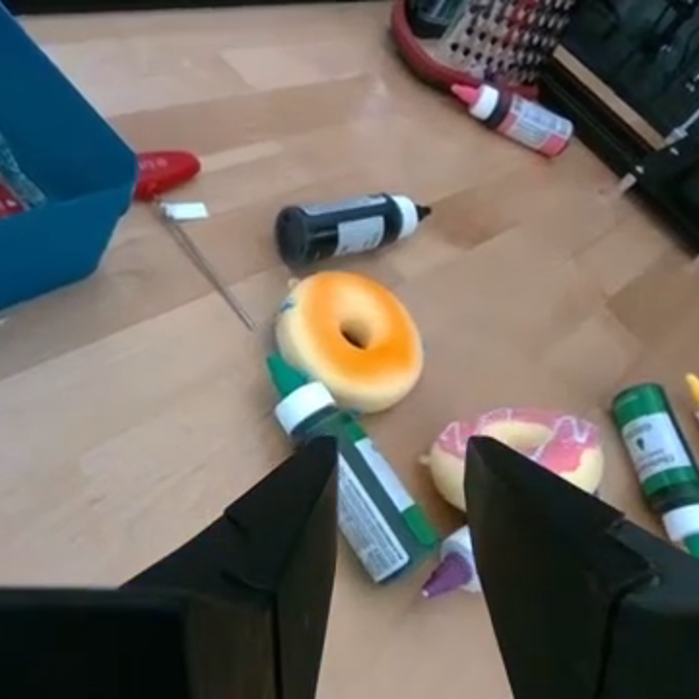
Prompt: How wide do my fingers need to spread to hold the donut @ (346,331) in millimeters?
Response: 81

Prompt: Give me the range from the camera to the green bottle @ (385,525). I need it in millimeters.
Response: 273

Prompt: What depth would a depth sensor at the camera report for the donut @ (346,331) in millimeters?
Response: 346

